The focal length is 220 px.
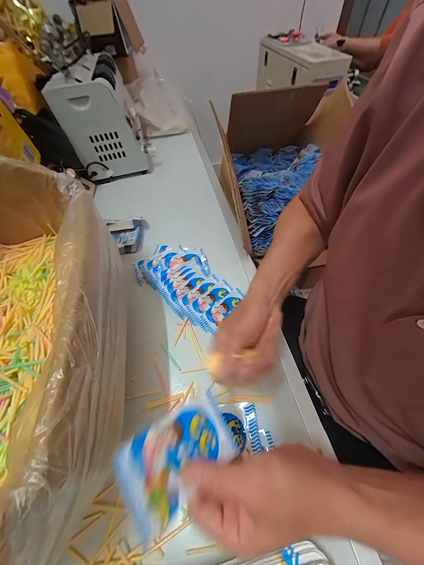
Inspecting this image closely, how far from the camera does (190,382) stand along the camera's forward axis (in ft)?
1.197

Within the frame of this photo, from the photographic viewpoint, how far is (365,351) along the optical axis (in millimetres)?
236

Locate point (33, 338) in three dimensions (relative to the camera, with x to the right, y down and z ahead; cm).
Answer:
(-24.5, 7.6, 29.6)

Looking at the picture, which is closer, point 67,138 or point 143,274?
point 143,274

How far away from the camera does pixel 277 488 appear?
6.60 inches

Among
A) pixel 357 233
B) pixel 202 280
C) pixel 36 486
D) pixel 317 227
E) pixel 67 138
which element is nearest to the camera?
pixel 36 486

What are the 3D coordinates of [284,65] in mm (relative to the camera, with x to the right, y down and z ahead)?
(363, -1088, 1081)

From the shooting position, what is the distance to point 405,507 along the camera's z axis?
0.174 m

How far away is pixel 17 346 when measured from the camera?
0.961 feet

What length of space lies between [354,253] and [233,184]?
33.2 cm

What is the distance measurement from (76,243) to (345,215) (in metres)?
0.321

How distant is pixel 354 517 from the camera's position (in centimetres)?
16.0

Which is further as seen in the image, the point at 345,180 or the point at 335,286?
the point at 335,286

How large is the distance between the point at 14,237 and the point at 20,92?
0.490 meters

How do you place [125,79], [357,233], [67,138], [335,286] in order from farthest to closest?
[125,79] → [67,138] → [335,286] → [357,233]

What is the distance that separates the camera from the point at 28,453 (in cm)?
15.6

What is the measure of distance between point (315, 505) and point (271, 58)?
1.547 m

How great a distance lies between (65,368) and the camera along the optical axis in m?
0.193

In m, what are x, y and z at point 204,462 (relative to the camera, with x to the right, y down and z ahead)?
(-0.007, 0.170, 0.202)

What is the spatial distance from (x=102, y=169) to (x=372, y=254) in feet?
2.759

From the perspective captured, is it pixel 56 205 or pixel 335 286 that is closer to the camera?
pixel 335 286

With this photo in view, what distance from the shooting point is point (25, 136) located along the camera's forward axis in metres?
0.532

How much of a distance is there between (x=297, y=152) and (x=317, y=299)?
605mm
